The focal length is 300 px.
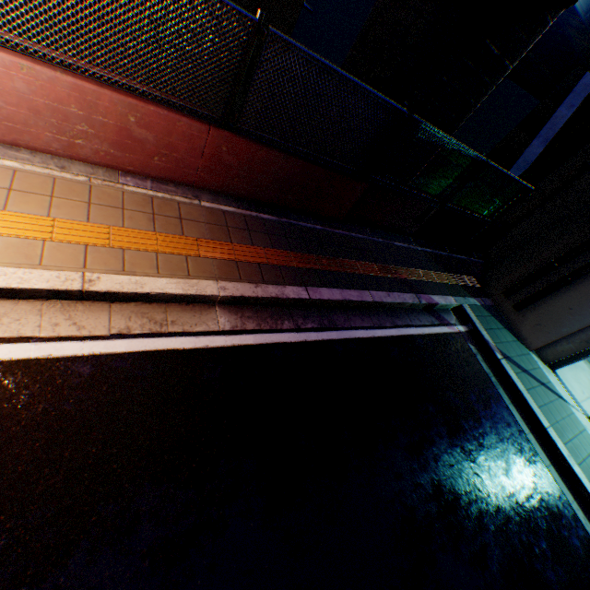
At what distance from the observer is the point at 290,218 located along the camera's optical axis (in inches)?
213

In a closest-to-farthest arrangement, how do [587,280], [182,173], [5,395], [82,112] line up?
[5,395] < [82,112] < [182,173] < [587,280]

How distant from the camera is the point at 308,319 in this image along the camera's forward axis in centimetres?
442

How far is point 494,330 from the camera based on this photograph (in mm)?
6863

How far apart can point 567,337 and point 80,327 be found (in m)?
9.21

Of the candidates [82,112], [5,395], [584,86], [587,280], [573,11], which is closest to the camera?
[5,395]

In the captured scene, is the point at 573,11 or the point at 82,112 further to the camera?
the point at 573,11

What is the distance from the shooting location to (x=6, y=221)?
291 centimetres

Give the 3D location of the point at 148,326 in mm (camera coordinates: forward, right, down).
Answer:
(3191, -1581, 344)

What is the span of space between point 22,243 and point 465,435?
20.4ft

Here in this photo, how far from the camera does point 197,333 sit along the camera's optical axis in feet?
11.3

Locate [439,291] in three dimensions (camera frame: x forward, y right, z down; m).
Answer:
(6.64, 3.25, -0.07)

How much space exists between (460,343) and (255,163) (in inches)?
210

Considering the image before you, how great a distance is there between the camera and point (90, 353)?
2.79 m

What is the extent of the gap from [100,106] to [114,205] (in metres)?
1.07

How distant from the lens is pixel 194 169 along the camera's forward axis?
4.27m

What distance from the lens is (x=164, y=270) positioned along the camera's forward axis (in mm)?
3465

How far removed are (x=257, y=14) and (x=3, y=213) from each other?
335cm

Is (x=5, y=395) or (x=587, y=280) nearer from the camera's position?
(x=5, y=395)

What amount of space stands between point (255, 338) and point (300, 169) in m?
2.87

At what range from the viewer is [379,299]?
17.4 ft

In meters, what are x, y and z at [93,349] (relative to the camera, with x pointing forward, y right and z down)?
(2.82, -1.92, 0.52)
